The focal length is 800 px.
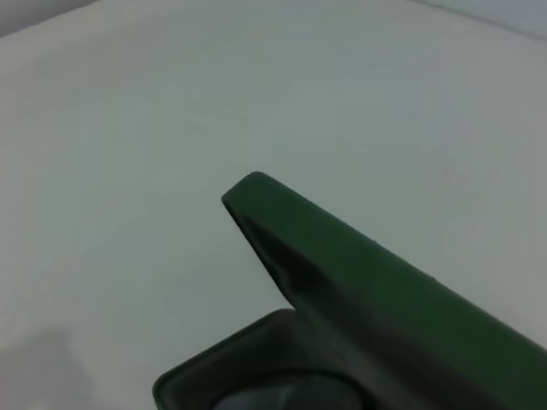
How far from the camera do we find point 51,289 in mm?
355

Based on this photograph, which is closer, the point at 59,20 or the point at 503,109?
the point at 503,109

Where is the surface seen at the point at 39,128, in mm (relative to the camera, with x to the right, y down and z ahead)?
(-141, -46, 488)

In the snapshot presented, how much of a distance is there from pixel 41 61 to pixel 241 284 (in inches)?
12.37

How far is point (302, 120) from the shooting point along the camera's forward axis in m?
0.443

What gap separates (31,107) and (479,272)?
0.318m

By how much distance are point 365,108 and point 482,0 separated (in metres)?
0.109

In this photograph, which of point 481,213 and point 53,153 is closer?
point 481,213

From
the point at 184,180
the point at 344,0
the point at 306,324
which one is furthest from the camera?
the point at 344,0

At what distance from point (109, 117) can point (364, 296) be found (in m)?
0.302

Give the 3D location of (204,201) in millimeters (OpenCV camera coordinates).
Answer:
(-34, -2, 392)

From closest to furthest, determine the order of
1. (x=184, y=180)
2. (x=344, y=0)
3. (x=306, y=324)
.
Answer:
(x=306, y=324) → (x=184, y=180) → (x=344, y=0)

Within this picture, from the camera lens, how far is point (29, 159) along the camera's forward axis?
45.7cm

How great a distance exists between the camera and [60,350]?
1.051ft

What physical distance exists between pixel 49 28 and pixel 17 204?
0.849 ft

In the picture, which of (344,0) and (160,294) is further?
(344,0)

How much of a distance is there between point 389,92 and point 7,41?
1.073ft

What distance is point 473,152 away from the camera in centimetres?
39.3

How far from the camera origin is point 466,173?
1.243 ft

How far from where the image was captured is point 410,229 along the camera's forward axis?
13.82 inches

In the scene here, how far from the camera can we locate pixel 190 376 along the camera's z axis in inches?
11.30

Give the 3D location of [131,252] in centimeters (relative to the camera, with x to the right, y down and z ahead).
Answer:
(-6.5, 2.2, 36.8)

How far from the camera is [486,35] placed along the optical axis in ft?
1.587
